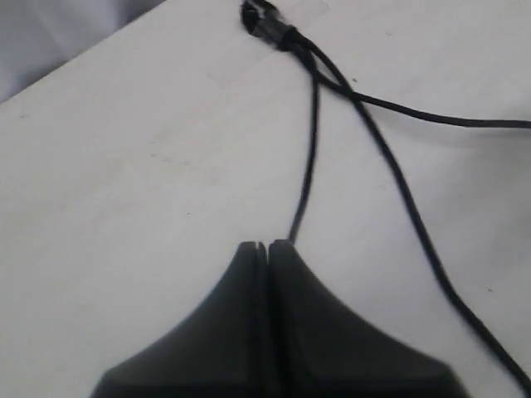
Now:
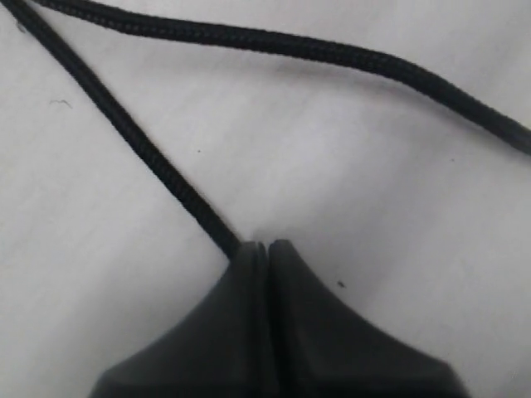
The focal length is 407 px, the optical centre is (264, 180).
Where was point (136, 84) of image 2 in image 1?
[417, 192]
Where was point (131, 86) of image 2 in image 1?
[415, 193]
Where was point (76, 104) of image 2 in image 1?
[391, 194]
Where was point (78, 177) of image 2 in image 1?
[388, 222]
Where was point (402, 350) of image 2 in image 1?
on the gripper
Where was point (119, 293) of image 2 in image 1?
[399, 272]
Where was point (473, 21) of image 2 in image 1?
out of view
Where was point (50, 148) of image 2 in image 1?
[378, 208]
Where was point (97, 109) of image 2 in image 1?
[399, 198]
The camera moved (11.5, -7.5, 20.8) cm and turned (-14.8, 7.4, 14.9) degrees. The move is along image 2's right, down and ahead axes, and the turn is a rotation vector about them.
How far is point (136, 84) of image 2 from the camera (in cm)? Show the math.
Same point in image 1: (417, 192)
Lens distortion: small
With the camera's turn undone = (417, 192) rotated by (14.8, -7.4, -14.9) degrees = (349, 54)
Parallax in x = 349 - 136 = 213 px
Pixels from centre = 349 - 264 = 85 px
Depth = (focal length * move right - pixels from centre * move ahead) / parallax = (407 * 11.5 - 85 * 20.8) / 213 = (4680.5 - 1768) / 213 = 2912.5 / 213 = 13.7 cm
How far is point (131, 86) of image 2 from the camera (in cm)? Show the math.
Same point in image 1: (415, 193)
Lens distortion: small
With the camera's turn undone = (415, 193) rotated by (14.8, -7.4, -14.9) degrees = (347, 56)
Parallax in x = 347 - 131 = 216 px
Pixels from centre = 347 - 264 = 83 px
Depth = (focal length * move right - pixels from centre * move ahead) / parallax = (407 * 11.5 - 83 * 20.8) / 216 = (4680.5 - 1726.4) / 216 = 2954.1 / 216 = 13.7 cm
